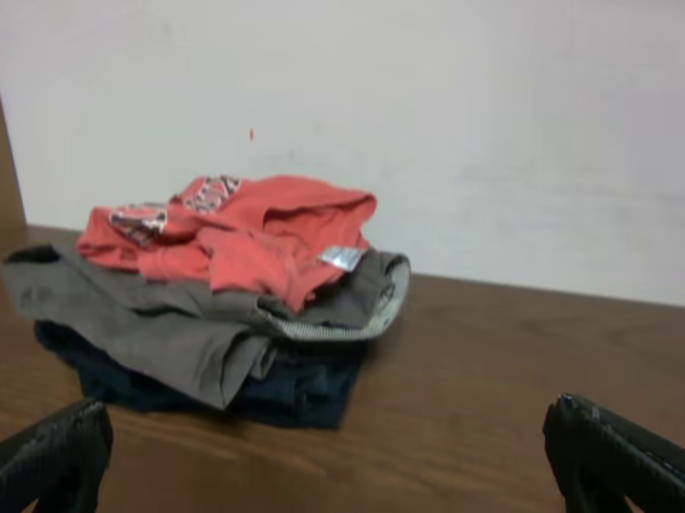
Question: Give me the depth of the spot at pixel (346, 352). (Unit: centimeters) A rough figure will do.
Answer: 39 centimeters.

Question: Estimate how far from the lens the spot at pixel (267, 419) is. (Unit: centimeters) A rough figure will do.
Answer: Roughly 36 centimeters.

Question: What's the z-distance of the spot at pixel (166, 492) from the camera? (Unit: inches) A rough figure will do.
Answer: 12 inches.

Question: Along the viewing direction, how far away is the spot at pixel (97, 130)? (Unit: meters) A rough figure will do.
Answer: 0.61 meters.

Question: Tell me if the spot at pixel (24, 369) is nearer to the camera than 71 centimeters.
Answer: yep

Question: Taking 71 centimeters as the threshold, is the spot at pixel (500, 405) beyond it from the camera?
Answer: nope

